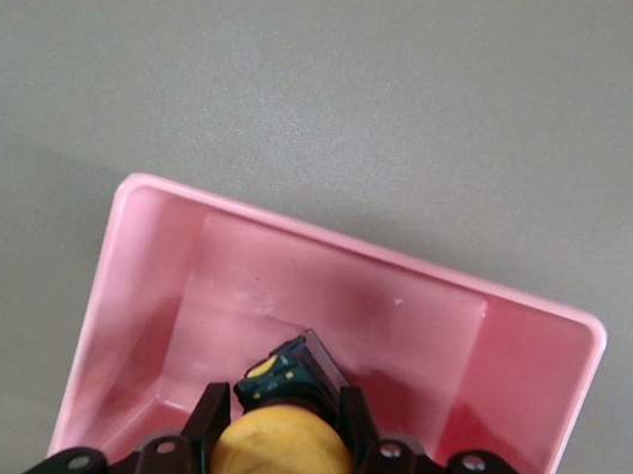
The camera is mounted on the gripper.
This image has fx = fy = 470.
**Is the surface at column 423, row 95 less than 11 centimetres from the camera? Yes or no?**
No

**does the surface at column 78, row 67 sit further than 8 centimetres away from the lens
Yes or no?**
Yes

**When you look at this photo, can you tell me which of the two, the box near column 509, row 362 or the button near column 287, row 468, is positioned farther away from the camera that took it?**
The box

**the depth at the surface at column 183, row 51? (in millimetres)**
Roughly 195 millimetres

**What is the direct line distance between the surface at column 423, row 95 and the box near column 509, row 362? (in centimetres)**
Roughly 11.1 centimetres

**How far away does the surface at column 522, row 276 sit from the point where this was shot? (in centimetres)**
Roughly 19.9 centimetres

